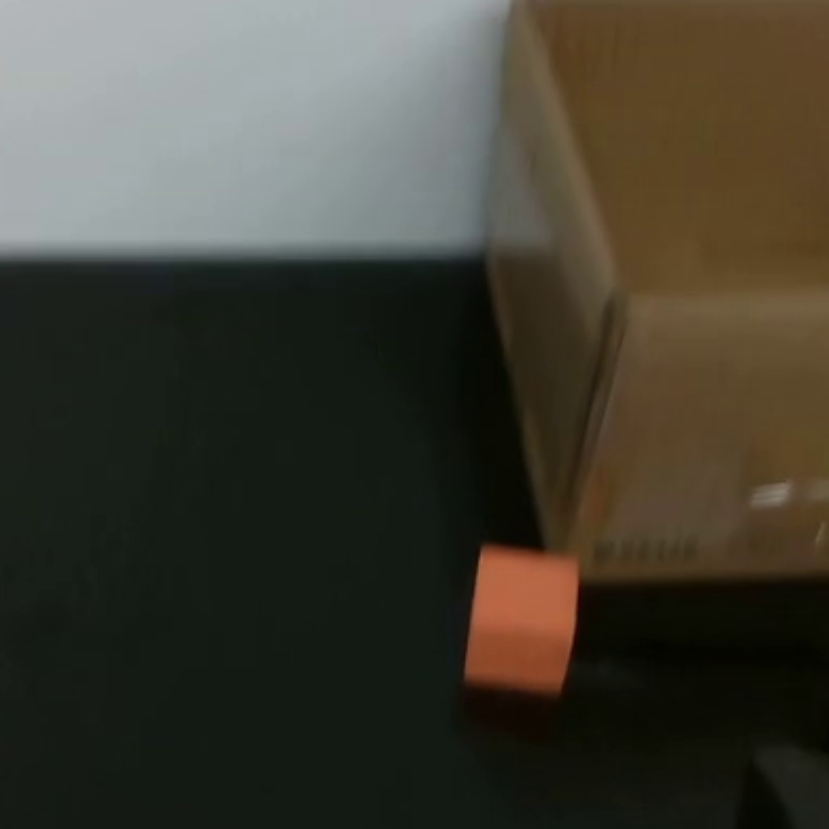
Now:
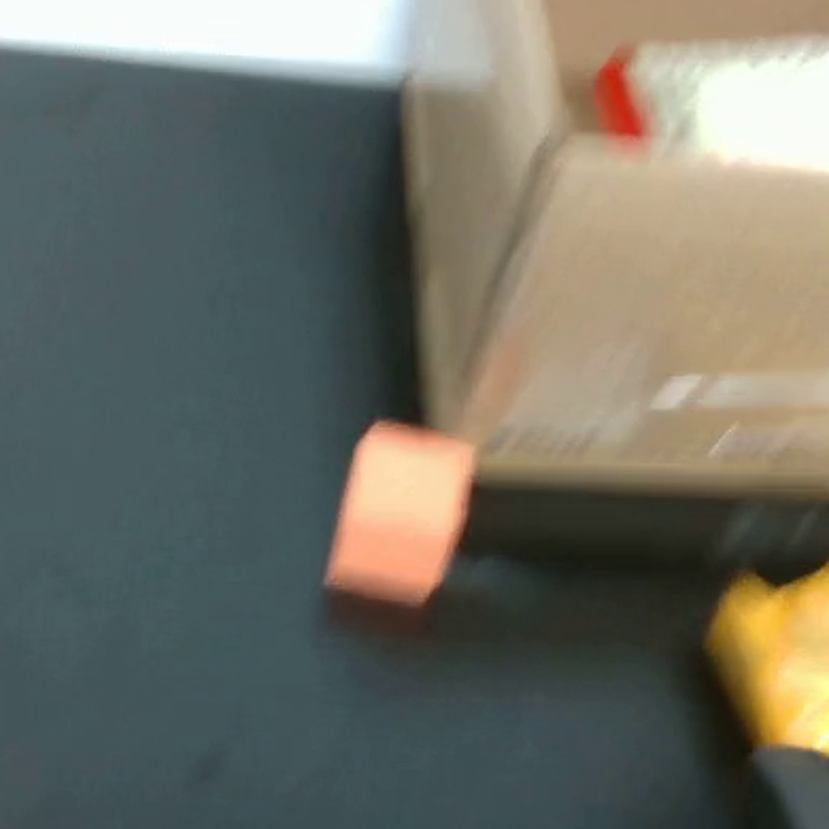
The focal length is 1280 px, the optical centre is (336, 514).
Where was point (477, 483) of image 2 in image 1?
[589, 590]
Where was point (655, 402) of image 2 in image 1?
[752, 507]
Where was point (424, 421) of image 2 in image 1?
[538, 543]
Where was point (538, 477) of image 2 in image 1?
[649, 586]
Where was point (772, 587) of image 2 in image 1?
out of view
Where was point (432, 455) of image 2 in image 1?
[543, 571]
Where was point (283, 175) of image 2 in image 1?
[384, 337]
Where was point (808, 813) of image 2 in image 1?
on the gripper
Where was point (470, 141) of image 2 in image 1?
[549, 294]
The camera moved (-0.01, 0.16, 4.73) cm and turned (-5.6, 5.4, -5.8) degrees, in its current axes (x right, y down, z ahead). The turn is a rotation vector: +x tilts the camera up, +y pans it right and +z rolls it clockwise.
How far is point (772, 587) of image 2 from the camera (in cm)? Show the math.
Same point in image 1: out of view, so can't triangulate
Depth ≈ 46.8 cm
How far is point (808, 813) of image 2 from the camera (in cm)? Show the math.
Same point in image 1: it moves with the camera, so can't triangulate
Depth ≈ 9.6 cm
